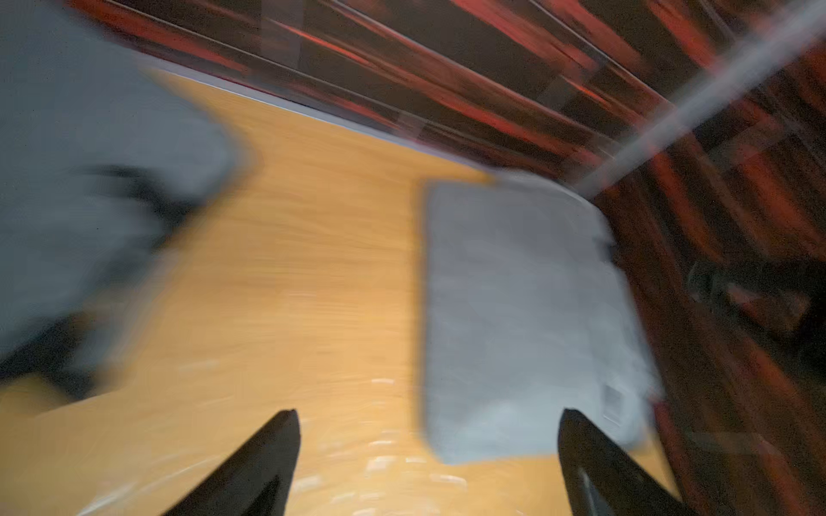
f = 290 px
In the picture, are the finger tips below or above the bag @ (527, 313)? Below.
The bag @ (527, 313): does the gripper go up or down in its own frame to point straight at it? Down.
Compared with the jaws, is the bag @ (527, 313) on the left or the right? Right.
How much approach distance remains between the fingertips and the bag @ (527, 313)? 28.9 centimetres.
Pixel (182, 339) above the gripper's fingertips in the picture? Yes.
